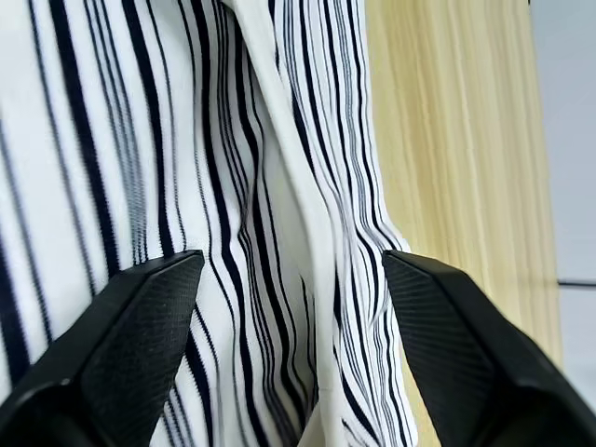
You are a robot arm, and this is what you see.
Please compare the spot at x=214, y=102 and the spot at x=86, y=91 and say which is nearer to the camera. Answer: The spot at x=86, y=91.
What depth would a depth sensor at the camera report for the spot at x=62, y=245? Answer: 7.1 centimeters.
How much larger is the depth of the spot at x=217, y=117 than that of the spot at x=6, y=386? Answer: 4.3 centimeters.
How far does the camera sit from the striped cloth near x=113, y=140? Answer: 8.1 centimeters.
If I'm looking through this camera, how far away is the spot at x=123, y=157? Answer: 8.3 centimeters.
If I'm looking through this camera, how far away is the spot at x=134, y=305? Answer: 6.1 centimeters.
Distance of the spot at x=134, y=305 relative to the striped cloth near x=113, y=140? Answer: 5.0 centimeters.
